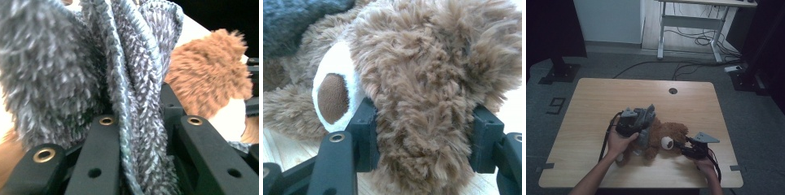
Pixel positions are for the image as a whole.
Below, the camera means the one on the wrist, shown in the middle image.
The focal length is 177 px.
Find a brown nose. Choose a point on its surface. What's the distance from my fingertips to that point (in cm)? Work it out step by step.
Where the fingertips would meet: at (417, 107), depth ≈ 11.2 cm
Brown nose: at (332, 93), depth ≈ 9.4 cm
Forward = object depth - fingertip depth = 9.4 - 11.2 = -1.8 cm
Right of the fingertips ≈ -4.7 cm
Down from the fingertips ≈ -0.9 cm
Distance = √(forward² + right² + down²) = √((-1.8)² + (-4.7)² + (-0.9)²) = 5.1 cm
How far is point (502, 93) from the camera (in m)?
0.079
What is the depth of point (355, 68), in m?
0.086
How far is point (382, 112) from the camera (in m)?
0.079
